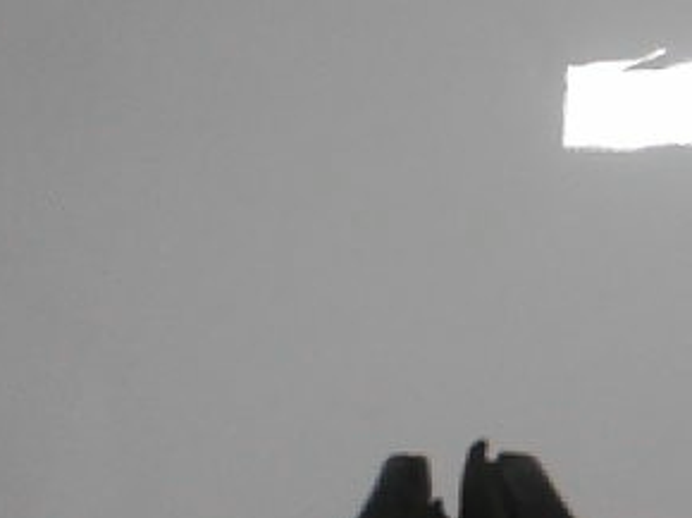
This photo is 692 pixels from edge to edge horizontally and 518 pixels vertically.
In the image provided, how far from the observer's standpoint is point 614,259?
0.46 meters

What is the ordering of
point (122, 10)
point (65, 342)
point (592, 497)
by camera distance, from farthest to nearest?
point (122, 10) → point (65, 342) → point (592, 497)

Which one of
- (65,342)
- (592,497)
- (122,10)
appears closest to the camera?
(592,497)

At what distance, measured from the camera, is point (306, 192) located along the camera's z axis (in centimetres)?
48.3

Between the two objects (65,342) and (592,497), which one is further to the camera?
(65,342)

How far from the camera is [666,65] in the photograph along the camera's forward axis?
0.48 m

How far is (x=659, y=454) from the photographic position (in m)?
0.44

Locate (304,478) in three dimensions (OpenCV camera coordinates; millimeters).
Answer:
(-16, 83, 448)

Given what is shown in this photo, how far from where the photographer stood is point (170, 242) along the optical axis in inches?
19.10

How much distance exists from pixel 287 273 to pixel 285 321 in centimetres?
2.0

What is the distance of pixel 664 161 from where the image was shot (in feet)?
1.53

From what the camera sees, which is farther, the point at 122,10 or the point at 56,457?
the point at 122,10

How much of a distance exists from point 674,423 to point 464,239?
0.359 ft

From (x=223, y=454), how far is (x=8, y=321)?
0.10 metres

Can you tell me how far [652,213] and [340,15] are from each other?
0.515 feet

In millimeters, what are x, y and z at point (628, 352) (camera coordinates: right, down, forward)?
(110, 36, 450)

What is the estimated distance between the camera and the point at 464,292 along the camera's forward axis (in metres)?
0.47

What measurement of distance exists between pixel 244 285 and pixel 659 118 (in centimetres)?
18.1

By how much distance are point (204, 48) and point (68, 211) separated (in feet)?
0.29

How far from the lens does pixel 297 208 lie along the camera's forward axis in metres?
0.48

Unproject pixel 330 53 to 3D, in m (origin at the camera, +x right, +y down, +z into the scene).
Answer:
(-0.006, -0.086, 0.500)

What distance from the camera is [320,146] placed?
19.22 inches
